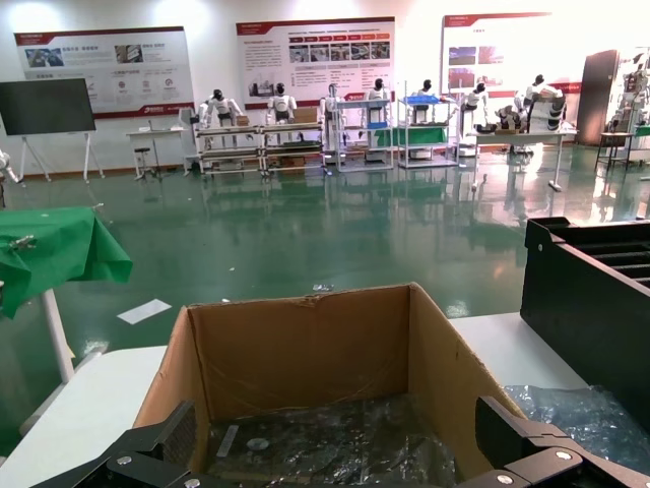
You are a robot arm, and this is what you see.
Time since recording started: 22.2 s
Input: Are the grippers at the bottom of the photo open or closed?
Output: They look open
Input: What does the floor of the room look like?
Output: Shiny and green
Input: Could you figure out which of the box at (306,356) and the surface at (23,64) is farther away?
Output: The surface at (23,64)
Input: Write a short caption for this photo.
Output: A robot's view over an open cardboard box in a large room with humanoid robots at workstations along the far wall.
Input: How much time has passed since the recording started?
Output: 22.2 s have passed since the recording started.
